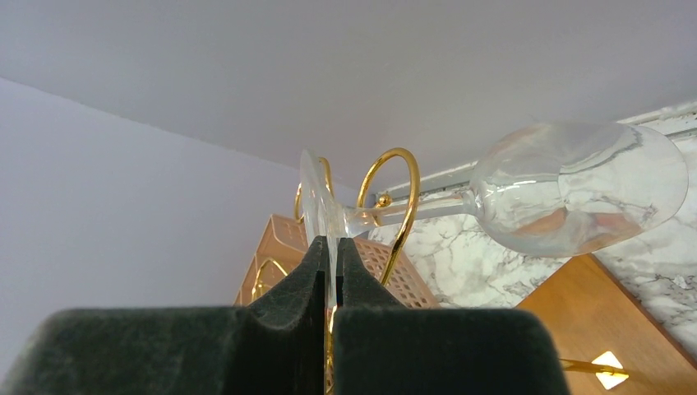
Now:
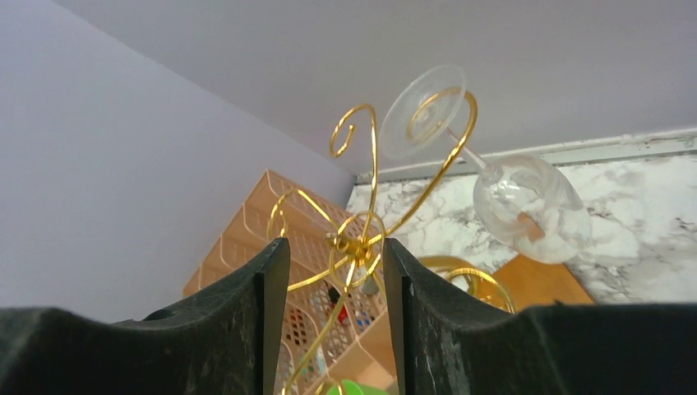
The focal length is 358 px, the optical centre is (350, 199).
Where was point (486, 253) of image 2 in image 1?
[521, 270]
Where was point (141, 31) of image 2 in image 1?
[127, 102]
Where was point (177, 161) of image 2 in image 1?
[187, 219]
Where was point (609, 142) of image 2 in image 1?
[645, 120]
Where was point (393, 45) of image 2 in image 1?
[365, 66]
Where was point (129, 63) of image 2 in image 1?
[125, 134]
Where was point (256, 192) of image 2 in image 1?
[265, 240]
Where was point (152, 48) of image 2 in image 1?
[142, 115]
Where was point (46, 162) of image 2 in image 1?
[63, 247]
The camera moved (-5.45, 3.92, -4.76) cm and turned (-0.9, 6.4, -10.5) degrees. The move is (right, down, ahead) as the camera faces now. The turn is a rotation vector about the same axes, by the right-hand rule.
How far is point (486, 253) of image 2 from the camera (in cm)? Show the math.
Match in image 1: (521, 270)
Lens distortion: small
Without the rotation = (521, 270) rotated by (0.9, -6.4, 10.5) degrees = (460, 286)
Shift in y = 286 − 253 = 33 px
Pixels from centre = 286 − 199 = 87 px
Depth = (focal length × move down − pixels from centre × move ahead) / shift = (358 × 3.92 − 87 × (-4.76)) / 33 = (1403.36 − (-414.12)) / 33 = 1817.48 / 33 = 55.1 cm
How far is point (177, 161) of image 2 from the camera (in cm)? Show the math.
Match in image 1: (187, 219)
Lens distortion: small
Without the rotation = (187, 219) rotated by (0.9, -6.4, 10.5) degrees = (136, 179)
Shift in x = 136 − 177 = -41 px
Pixels from centre = 136 − 350 = -214 px
Depth = (focal length × move right − pixels from centre × move ahead) / shift = (358 × (-5.45) − (-214) × (-4.76)) / (-41) = (-1951.1 − 1018.64) / (-41) = -2969.74 / (-41) = 72.4 cm
